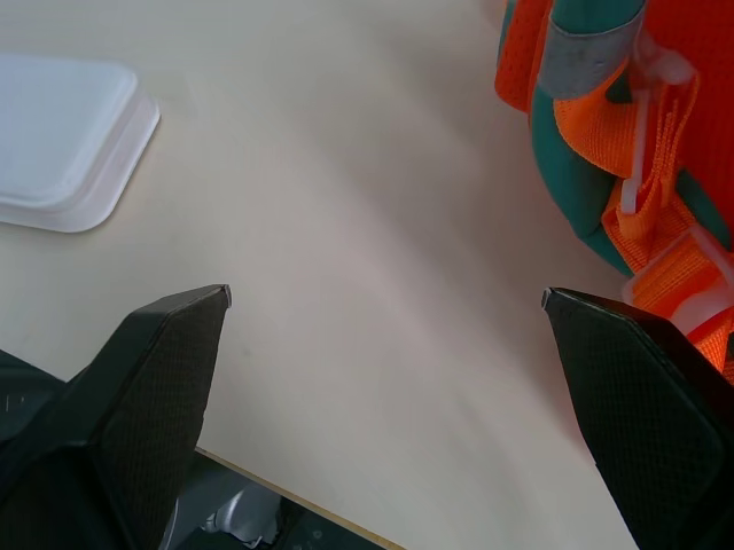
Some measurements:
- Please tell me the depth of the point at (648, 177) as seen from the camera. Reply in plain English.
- The point at (648, 177) sits 11.6 cm from the camera.
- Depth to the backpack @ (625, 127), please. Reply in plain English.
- The estimated depth of the backpack @ (625, 127) from the camera is 11.5 cm.
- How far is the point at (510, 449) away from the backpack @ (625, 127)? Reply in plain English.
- The straight-line distance between the point at (510, 449) and the backpack @ (625, 127) is 11.0 cm.
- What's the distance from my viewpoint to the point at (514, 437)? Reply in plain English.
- Measured from the camera, the point at (514, 437) is 16.1 cm away.
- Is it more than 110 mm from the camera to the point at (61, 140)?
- yep
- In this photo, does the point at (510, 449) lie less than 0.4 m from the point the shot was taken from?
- yep
